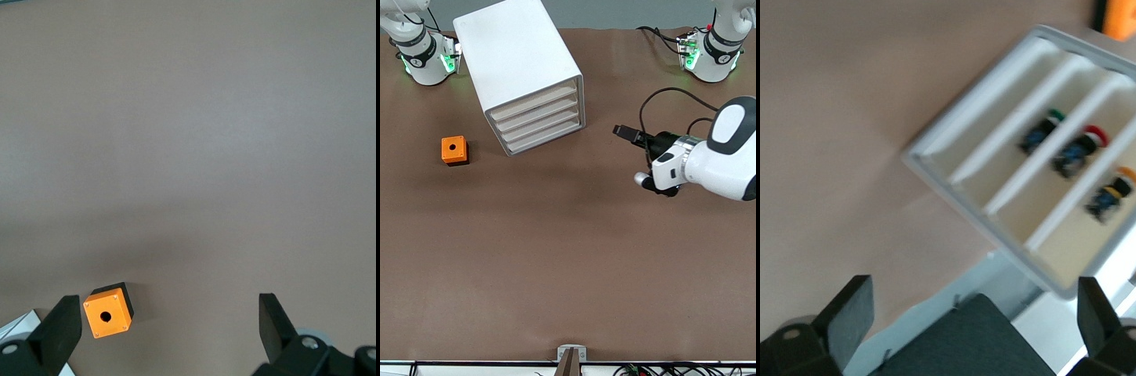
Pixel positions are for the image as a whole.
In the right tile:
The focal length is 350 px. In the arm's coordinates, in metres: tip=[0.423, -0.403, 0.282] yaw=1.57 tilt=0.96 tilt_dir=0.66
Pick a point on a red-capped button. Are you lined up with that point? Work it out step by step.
Red-capped button: at (1081, 146)
Spot straight below the gripper: (775, 66)
Error right in the image ~ 0.280 m
Error up in the image ~ -0.164 m
Image right, in the arm's axes = (cos(yaw), sin(yaw)) = (cos(1.57), sin(1.57)) = (0.001, 1.000)
Image up, in the arm's axes = (-sin(yaw), cos(yaw)) = (-1.000, 0.001)
Move = error right * image right + error up * image up = 0.280 * (0.001, 1.000) + (-0.164) * (-1.000, 0.001) = (0.164, 0.280) m
Target = tip + move = (0.423, -0.403) + (0.164, 0.280) = (0.587, -0.123) m
Length of the move = sqrt(0.164**2 + 0.280**2) = 0.324 m
Lined up (within 0.02 m)? 0.324 >= 0.02, so no
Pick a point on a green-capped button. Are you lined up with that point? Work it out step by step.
Green-capped button: at (1042, 130)
Spot straight below the gripper: (775, 66)
Error right in the image ~ 0.274 m
Error up in the image ~ -0.172 m
Image right, in the arm's axes = (cos(yaw), sin(yaw)) = (cos(1.57), sin(1.57)) = (0.001, 1.000)
Image up, in the arm's axes = (-sin(yaw), cos(yaw)) = (-1.000, 0.001)
Move = error right * image right + error up * image up = 0.274 * (0.001, 1.000) + (-0.172) * (-1.000, 0.001) = (0.172, 0.274) m
Target = tip + move = (0.423, -0.403) + (0.172, 0.274) = (0.595, -0.129) m
Length of the move = sqrt(0.172**2 + 0.274**2) = 0.324 m
Lined up (within 0.02 m)? 0.324 >= 0.02, so no
